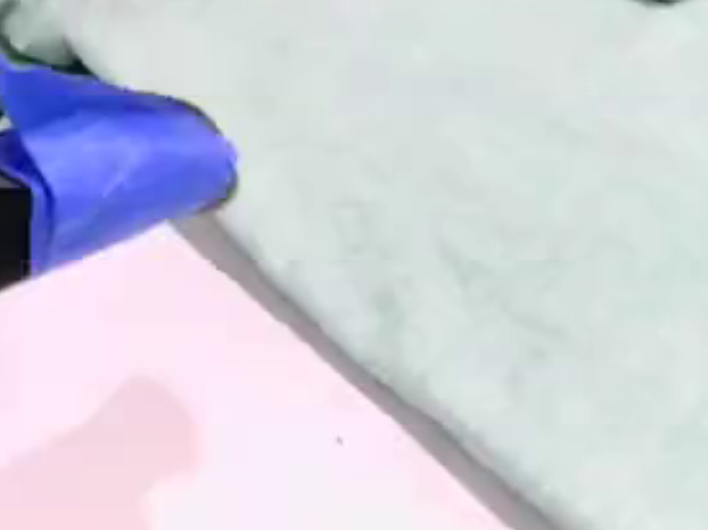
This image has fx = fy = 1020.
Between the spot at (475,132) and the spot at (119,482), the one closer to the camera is the spot at (119,482).
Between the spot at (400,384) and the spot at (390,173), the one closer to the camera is the spot at (400,384).
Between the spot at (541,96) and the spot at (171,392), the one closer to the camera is the spot at (171,392).
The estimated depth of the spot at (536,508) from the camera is 12.9 centimetres.
